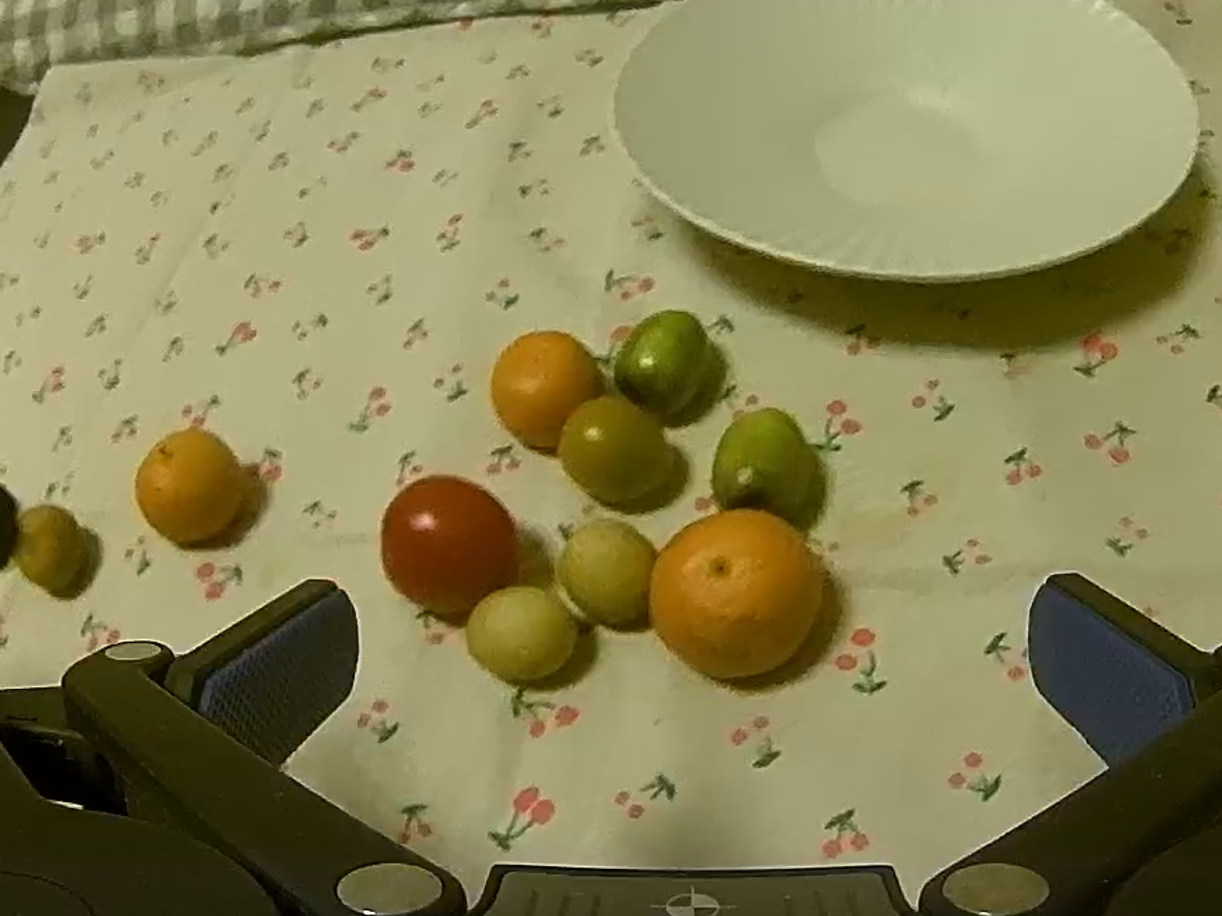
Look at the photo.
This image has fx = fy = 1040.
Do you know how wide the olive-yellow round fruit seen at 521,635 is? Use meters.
0.026 m
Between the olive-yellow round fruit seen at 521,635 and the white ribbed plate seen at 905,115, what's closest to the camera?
the olive-yellow round fruit
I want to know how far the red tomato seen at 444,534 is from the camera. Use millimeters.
257 mm
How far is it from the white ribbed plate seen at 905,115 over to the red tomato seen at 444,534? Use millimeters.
248 mm
